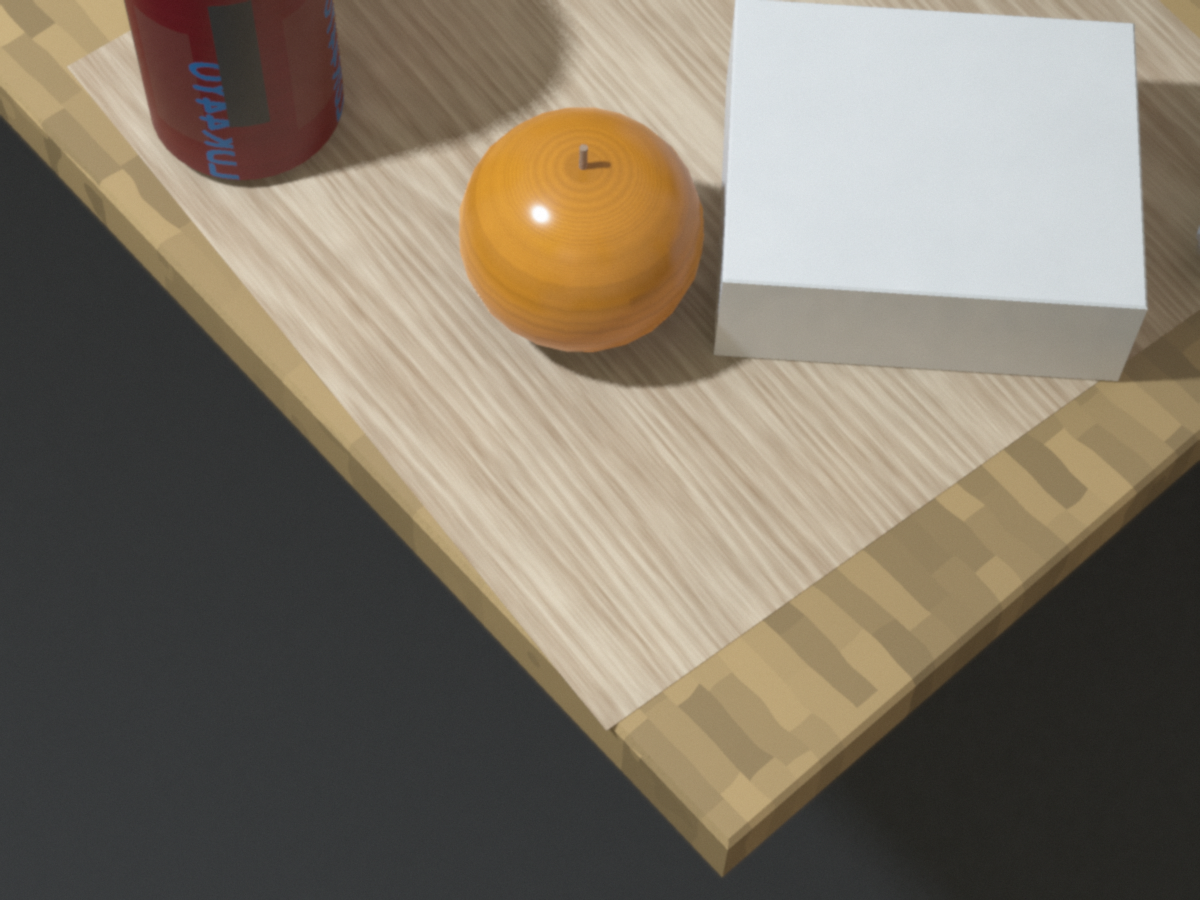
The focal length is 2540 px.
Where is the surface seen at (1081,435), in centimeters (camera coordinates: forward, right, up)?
(81.8, 15.5, 0.5)

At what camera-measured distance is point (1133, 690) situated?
149.3 centimetres

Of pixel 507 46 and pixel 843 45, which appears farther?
pixel 507 46

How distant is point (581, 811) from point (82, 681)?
0.987ft

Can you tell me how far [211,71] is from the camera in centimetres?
79.5

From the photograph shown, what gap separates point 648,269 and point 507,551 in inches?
3.88

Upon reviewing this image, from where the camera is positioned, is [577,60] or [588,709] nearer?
[588,709]

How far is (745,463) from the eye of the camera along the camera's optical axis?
810 mm

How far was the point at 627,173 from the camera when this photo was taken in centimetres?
77.6

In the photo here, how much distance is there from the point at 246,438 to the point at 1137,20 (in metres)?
0.790

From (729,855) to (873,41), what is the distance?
0.881 ft

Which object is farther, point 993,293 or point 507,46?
point 507,46

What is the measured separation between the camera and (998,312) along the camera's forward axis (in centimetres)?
79.3

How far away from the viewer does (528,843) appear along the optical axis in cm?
144.2

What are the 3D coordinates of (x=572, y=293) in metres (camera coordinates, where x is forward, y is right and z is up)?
(0.775, -0.008, 0.048)

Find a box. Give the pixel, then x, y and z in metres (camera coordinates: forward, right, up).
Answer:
[931, 191], at (0.803, 0.105, 0.082)

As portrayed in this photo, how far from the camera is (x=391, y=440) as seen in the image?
2.660 ft

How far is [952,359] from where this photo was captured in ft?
2.691
